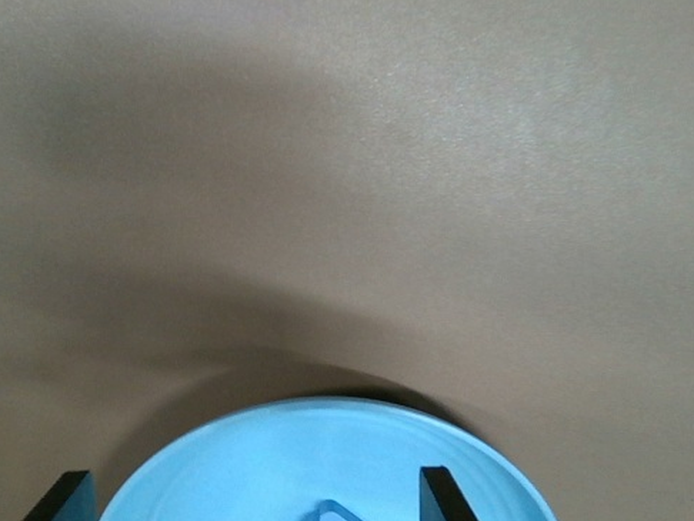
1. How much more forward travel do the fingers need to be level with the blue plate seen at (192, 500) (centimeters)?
Approx. 6.2 centimeters.
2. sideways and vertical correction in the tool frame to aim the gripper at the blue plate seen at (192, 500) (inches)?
1.2 inches to the left; 1.7 inches down.
